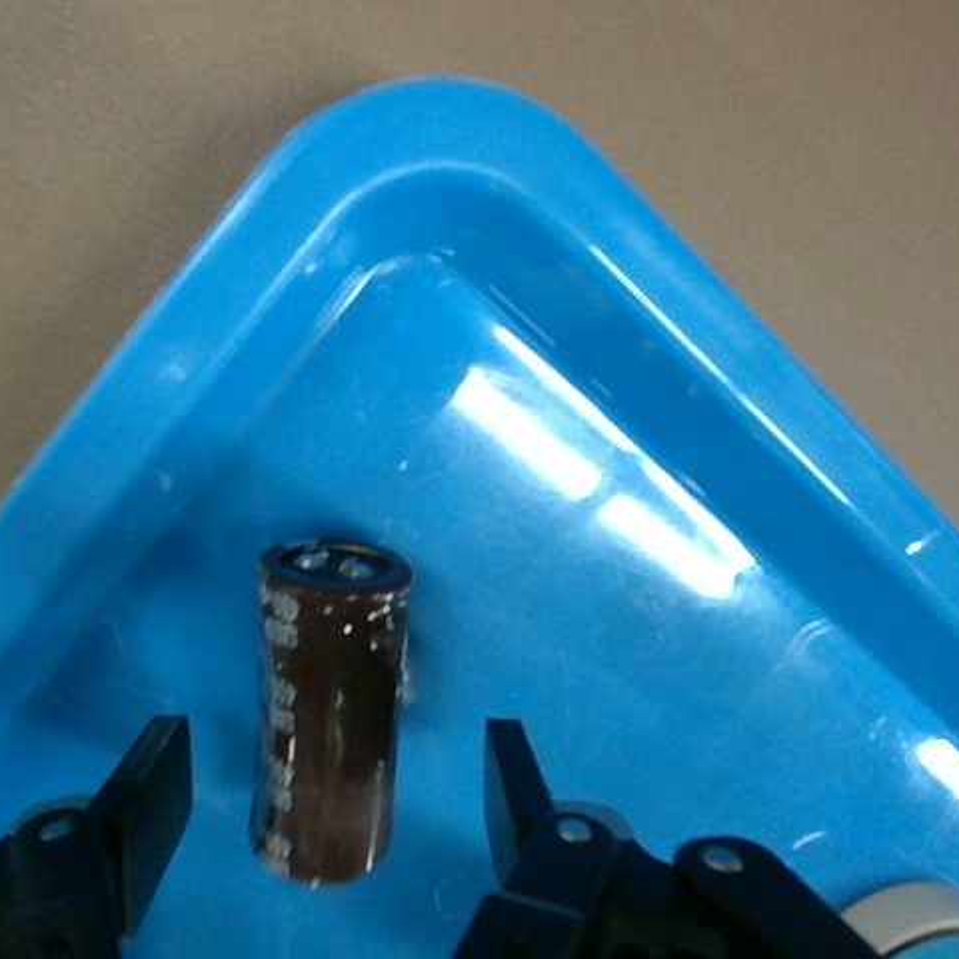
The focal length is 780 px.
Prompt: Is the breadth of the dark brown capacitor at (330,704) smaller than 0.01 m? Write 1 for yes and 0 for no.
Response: 0

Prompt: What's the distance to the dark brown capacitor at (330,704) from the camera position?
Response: 13.5 cm

